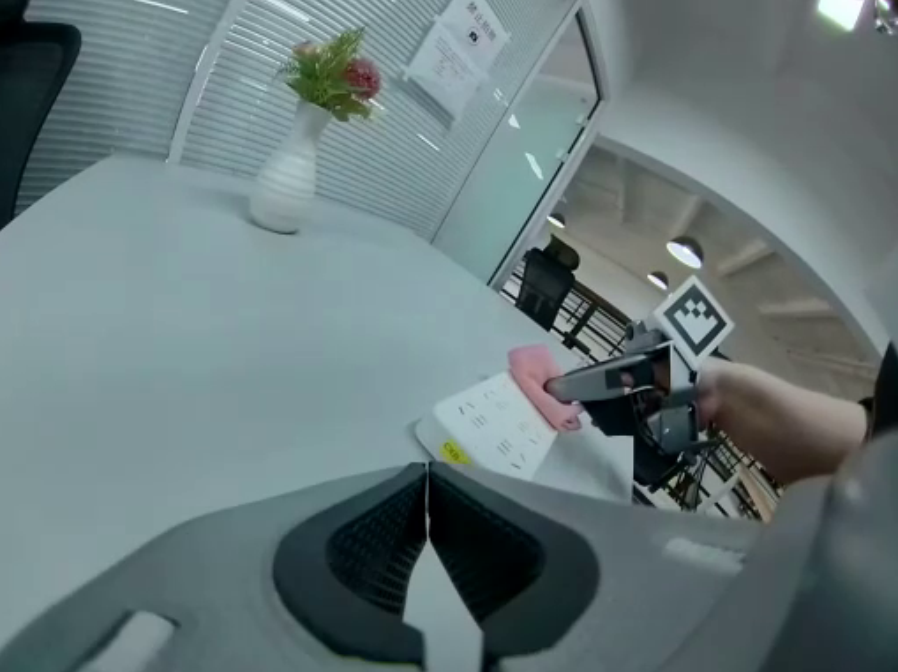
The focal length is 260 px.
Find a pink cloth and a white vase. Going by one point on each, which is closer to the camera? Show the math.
Pink cloth: pixel (531, 364), depth ≈ 28.1 cm
White vase: pixel (284, 182), depth ≈ 33.8 cm
Compare the depths: 28.1 < 33.8
Closer: pink cloth
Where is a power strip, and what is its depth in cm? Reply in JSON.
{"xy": [489, 425], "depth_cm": 19.2}
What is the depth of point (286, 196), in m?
0.350
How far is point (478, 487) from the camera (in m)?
0.080
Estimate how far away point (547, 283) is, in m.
1.810
